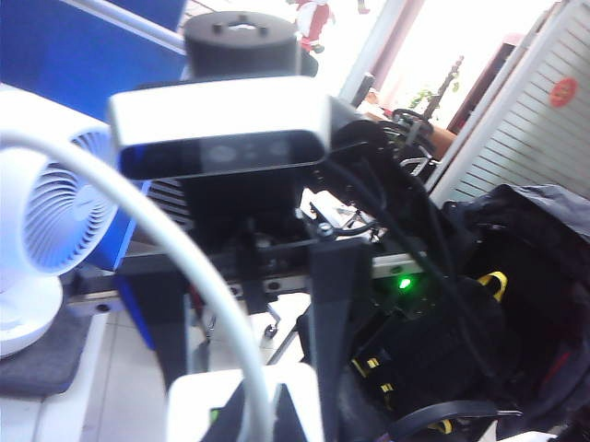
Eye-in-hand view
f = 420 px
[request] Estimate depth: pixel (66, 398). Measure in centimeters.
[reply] 56.2
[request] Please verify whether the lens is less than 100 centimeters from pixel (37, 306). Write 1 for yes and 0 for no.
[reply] 1
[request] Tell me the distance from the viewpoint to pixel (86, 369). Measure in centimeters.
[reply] 60.9
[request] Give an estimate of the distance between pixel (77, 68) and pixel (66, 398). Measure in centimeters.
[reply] 49.2
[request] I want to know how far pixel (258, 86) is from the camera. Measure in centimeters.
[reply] 13.9
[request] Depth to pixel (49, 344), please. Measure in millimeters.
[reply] 573
